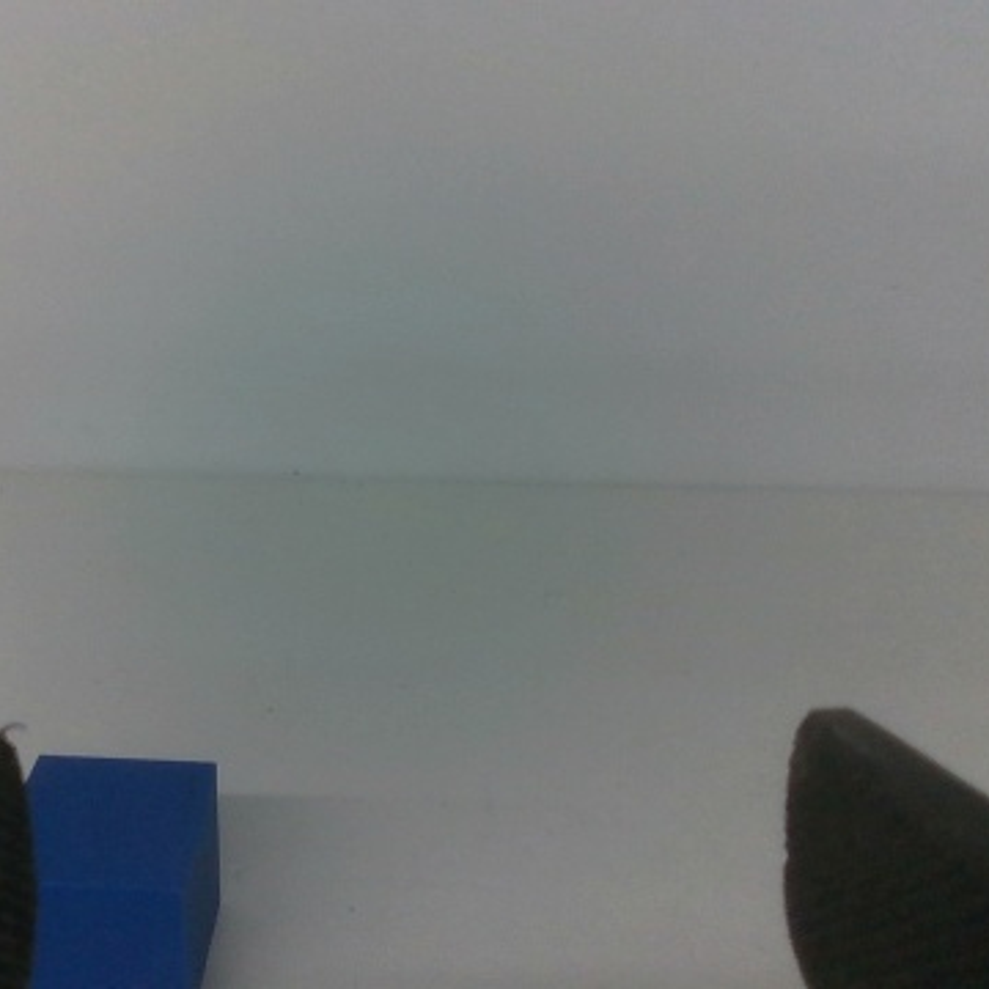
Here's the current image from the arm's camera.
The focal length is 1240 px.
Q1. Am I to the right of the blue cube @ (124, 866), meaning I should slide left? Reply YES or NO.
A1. YES

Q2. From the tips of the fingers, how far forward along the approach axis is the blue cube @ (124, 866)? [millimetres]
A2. about 156 millimetres

